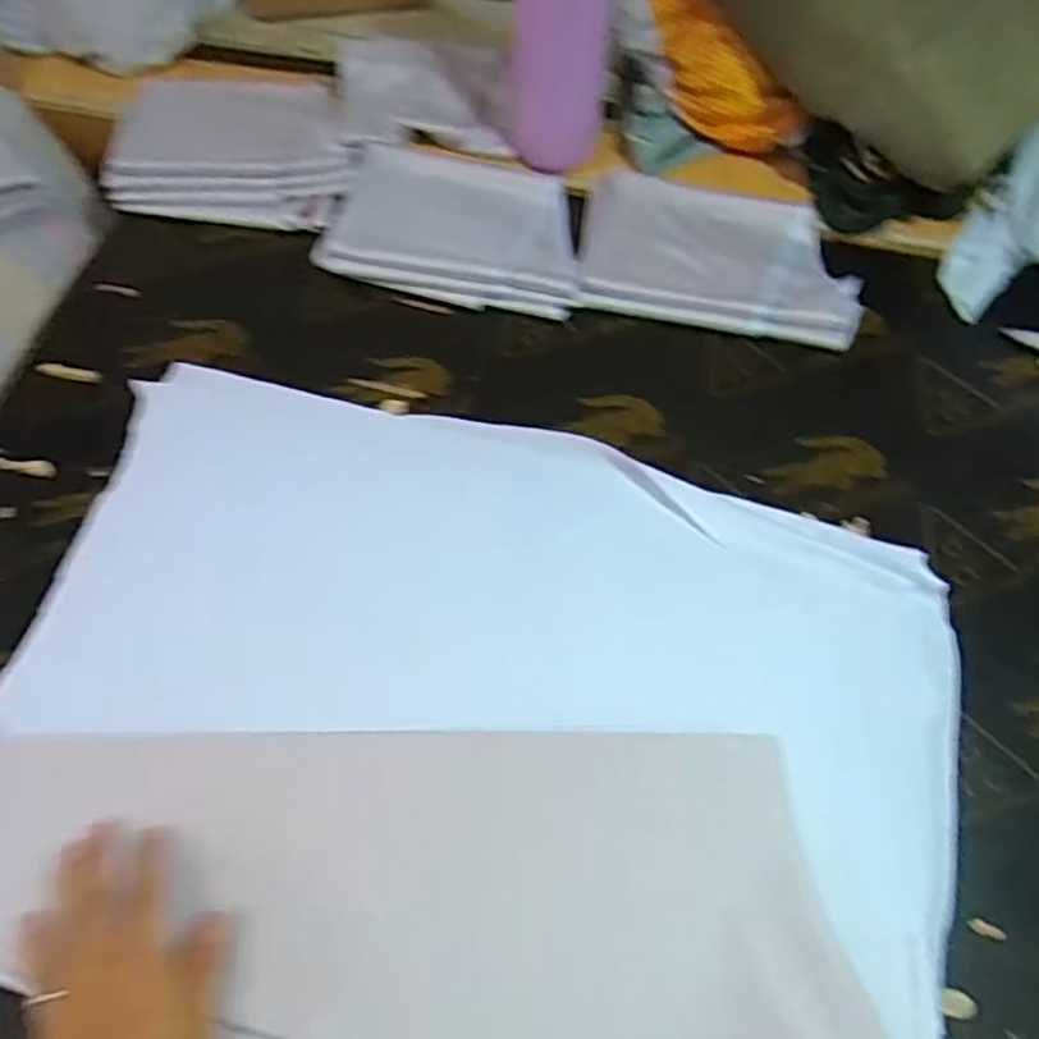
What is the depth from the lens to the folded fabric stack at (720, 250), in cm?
77.0
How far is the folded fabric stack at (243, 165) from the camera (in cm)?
82.5
